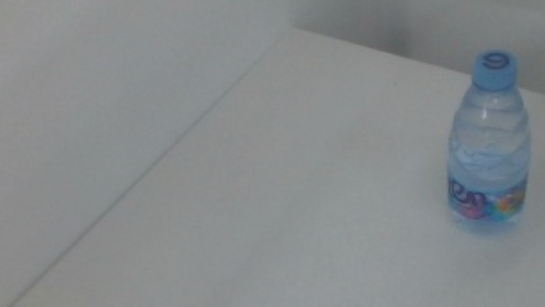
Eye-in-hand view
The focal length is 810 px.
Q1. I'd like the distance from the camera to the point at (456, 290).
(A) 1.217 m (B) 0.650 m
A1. (B) 0.650 m

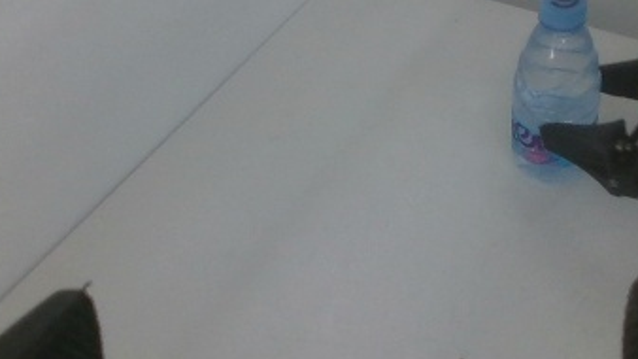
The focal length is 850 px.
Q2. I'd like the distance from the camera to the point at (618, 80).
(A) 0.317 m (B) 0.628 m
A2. (B) 0.628 m

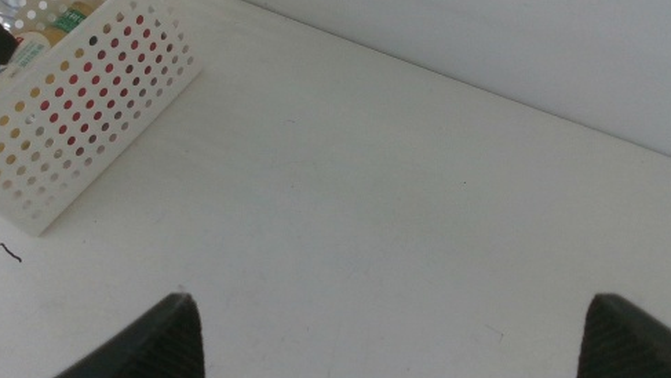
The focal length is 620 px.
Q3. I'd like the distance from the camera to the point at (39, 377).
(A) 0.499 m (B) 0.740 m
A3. (A) 0.499 m

